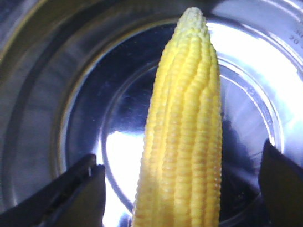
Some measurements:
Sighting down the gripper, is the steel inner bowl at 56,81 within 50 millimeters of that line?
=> No
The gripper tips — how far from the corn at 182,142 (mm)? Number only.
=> 37
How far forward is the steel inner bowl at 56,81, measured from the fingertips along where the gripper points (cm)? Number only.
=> 7.6
